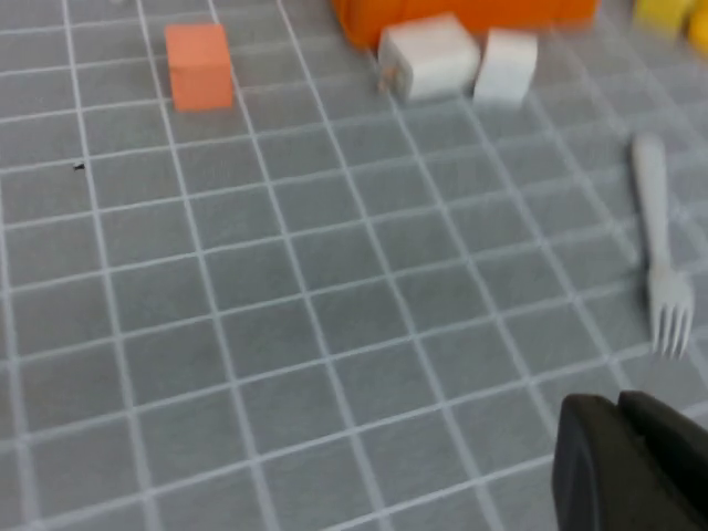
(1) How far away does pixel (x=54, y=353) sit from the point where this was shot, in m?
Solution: approximately 0.346 m
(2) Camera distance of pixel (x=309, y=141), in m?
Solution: approximately 0.431 m
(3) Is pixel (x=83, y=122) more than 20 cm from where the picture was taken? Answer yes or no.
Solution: yes
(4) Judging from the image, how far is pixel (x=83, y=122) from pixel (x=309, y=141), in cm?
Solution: approximately 14.2 cm
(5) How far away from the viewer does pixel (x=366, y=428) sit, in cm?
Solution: approximately 33.7 cm
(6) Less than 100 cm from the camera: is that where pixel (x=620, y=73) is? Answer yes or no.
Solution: yes
